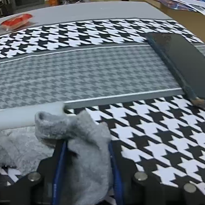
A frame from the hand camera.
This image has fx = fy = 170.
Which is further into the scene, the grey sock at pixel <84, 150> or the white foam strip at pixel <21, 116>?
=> white foam strip
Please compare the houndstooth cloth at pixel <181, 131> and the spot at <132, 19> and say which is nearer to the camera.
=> houndstooth cloth at pixel <181, 131>
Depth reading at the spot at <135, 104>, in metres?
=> 0.168
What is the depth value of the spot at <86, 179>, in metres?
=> 0.106
